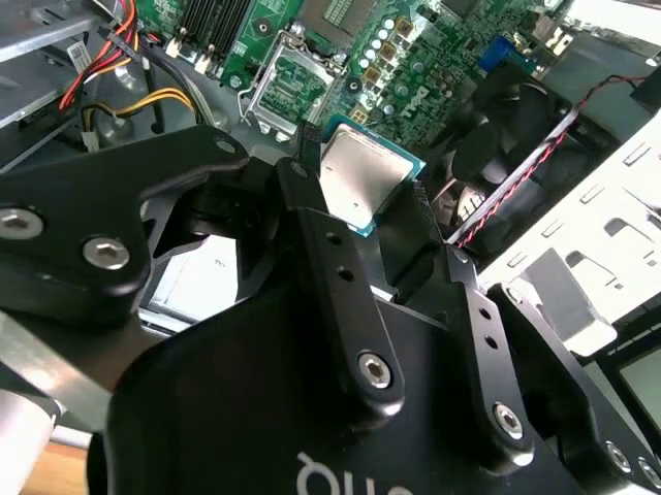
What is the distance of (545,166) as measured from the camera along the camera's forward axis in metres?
0.19

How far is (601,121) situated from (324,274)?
7.09 inches

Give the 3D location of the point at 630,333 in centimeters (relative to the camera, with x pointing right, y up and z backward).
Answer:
(117.6, -34.2, -157.4)

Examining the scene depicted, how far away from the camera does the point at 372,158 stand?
147 millimetres

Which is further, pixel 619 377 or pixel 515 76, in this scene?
pixel 619 377

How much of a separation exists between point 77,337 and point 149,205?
31 millimetres

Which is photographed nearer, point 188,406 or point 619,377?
point 188,406

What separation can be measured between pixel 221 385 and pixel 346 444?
2.1cm

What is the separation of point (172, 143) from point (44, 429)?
46.4cm

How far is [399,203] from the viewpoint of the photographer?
0.15 meters

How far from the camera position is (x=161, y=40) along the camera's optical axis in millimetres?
278

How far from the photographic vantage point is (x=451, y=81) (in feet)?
0.99

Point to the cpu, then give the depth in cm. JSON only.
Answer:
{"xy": [362, 178], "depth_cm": 15.2}

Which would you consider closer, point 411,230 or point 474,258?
point 411,230

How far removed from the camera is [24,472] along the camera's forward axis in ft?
1.32

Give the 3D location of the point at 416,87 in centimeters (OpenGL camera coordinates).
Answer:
(6.6, 11.9, -30.4)

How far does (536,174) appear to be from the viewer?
191mm

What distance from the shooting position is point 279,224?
0.10 metres
